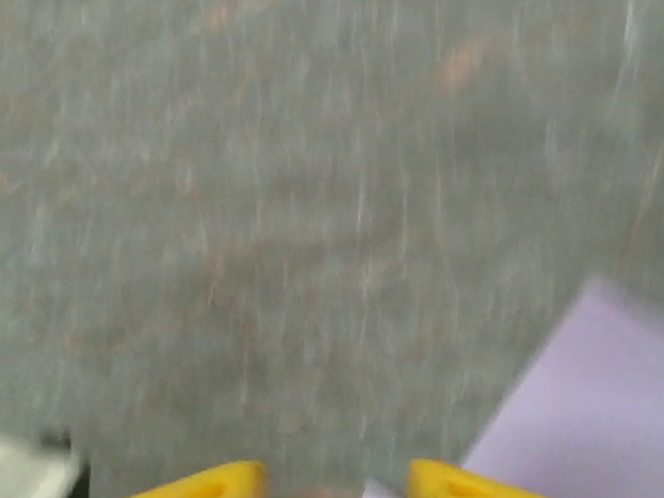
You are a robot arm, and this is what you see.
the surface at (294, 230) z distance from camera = 26.3 cm
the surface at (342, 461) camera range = 22.2 cm
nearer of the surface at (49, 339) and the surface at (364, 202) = the surface at (364, 202)
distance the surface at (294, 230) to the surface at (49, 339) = 19.8 cm
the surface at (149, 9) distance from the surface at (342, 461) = 30.9 cm
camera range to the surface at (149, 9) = 38.0 cm
